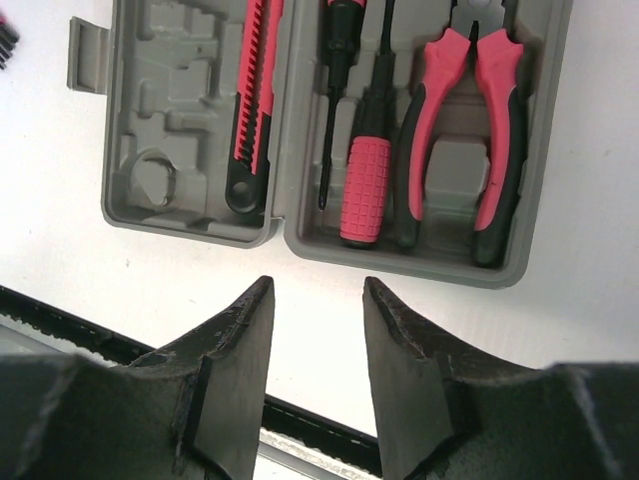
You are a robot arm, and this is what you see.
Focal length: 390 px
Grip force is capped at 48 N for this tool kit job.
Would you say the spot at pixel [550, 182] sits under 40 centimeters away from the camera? Yes
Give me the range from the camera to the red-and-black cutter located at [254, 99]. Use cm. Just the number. 22.3
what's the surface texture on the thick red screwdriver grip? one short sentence It has a grid of small raised bumps.
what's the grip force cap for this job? 48 N
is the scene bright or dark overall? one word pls Bright
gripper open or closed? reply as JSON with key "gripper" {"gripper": "open"}
